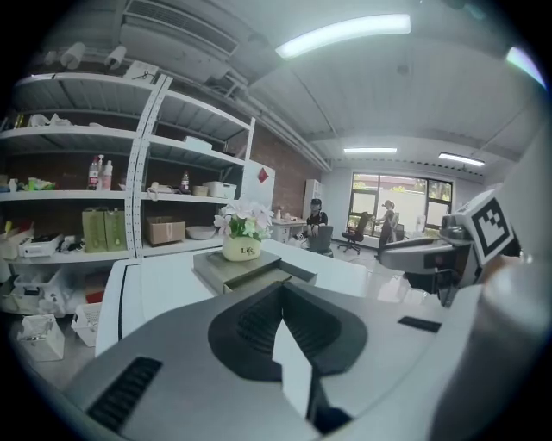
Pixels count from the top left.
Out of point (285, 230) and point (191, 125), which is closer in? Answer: point (191, 125)
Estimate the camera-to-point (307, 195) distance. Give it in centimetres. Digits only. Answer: 376
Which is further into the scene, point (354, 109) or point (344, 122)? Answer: point (344, 122)
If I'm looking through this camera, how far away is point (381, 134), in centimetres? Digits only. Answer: 196
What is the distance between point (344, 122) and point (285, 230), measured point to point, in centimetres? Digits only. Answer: 254
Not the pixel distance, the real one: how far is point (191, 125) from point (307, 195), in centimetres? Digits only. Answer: 324
